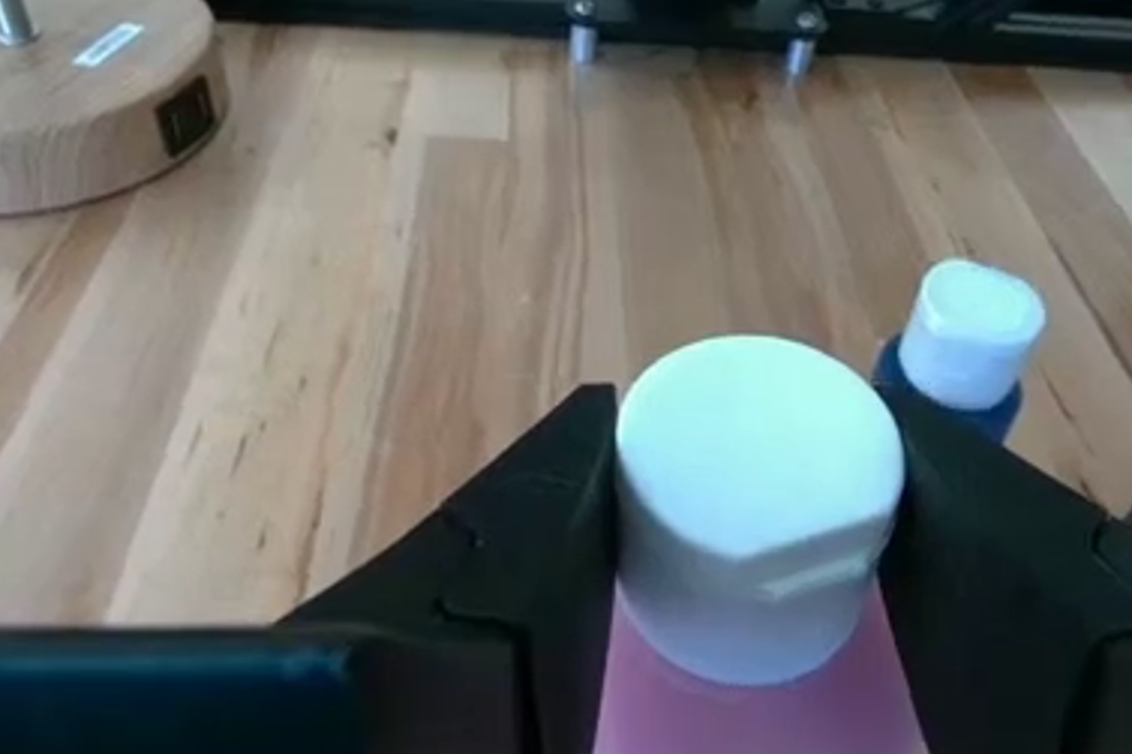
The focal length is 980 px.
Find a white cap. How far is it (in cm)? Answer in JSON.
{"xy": [758, 440], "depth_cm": 9.1}
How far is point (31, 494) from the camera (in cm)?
25.9
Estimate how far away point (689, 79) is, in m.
0.46
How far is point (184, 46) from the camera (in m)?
0.37
